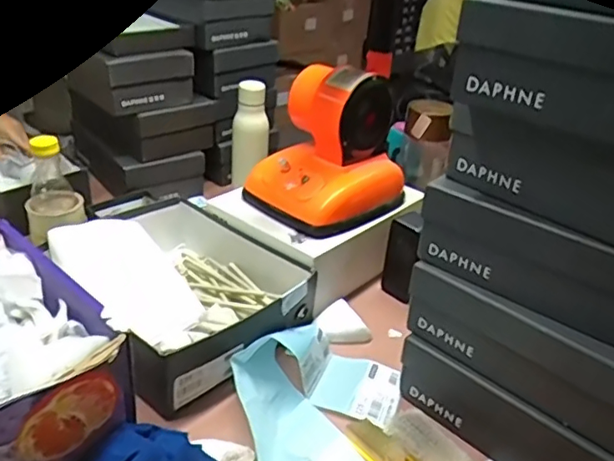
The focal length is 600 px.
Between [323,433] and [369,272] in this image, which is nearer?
[323,433]

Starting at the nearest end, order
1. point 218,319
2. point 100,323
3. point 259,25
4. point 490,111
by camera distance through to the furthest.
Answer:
point 490,111, point 100,323, point 218,319, point 259,25

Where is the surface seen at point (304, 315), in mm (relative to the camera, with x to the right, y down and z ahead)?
(-3, 115, 807)

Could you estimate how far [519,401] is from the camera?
24.22 inches

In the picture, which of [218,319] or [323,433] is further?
[218,319]

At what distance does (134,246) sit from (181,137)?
1.079ft

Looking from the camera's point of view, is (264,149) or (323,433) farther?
(264,149)

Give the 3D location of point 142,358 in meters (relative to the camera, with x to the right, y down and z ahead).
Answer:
(-0.181, 0.141, 0.655)

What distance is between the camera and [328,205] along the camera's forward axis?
0.833 metres

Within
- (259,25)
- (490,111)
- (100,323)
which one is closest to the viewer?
(490,111)

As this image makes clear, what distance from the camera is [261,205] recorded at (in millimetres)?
885

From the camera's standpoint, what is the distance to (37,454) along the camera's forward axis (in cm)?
55.9

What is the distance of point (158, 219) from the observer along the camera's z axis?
97.4 cm

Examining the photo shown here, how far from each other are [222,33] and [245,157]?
219mm

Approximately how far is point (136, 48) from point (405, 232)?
2.036 ft

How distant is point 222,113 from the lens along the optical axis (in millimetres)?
1102

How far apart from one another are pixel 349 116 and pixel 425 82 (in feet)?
1.061

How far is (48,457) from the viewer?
570mm

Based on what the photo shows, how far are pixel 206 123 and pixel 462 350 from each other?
663 millimetres

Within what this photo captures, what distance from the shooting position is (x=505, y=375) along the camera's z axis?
61.8 centimetres

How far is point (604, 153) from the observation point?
1.549 ft

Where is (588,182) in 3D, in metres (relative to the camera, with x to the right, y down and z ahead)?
(0.240, -0.041, 0.509)

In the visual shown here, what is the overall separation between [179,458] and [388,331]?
13.81 inches
